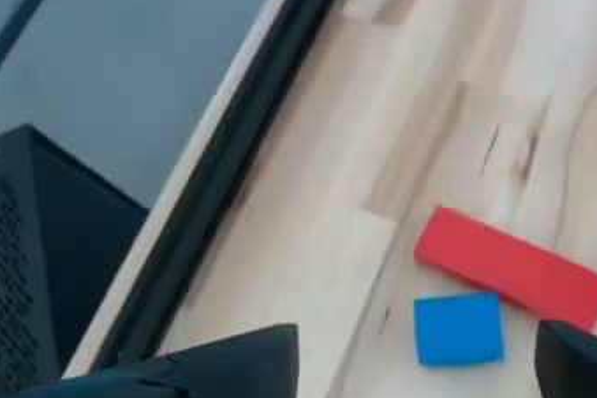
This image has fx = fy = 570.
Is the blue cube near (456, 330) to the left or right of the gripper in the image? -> Right.
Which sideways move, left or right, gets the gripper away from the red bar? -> Left.
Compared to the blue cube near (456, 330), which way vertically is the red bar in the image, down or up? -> Up.
